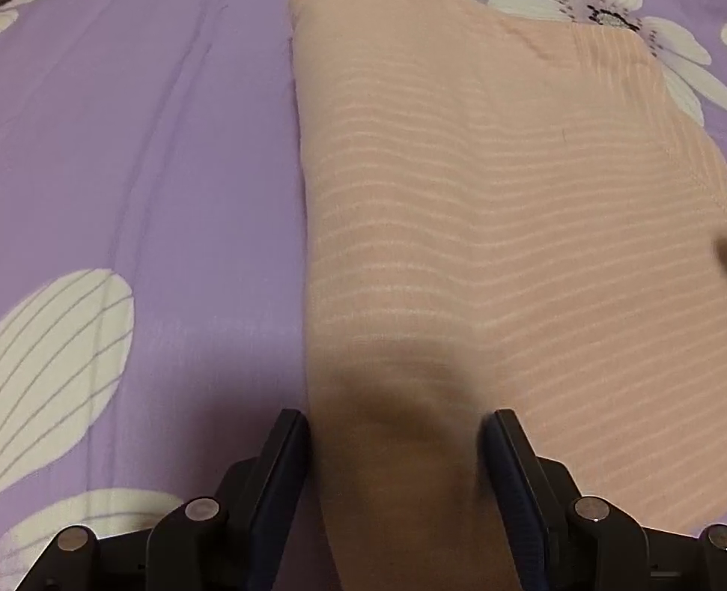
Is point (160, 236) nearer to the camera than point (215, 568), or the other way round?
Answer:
Point (215, 568) is the nearer one.
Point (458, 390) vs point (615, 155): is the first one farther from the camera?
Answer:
No.
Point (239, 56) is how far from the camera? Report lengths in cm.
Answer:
20.5 centimetres from the camera.
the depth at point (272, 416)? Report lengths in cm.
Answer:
Point (272, 416) sits about 12.2 centimetres away.
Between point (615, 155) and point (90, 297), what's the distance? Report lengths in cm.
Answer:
I get 19.3 centimetres.
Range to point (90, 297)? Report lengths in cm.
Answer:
I'd estimate 13.5 centimetres.
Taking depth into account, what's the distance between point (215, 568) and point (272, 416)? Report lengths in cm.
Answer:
About 5.7 centimetres apart.
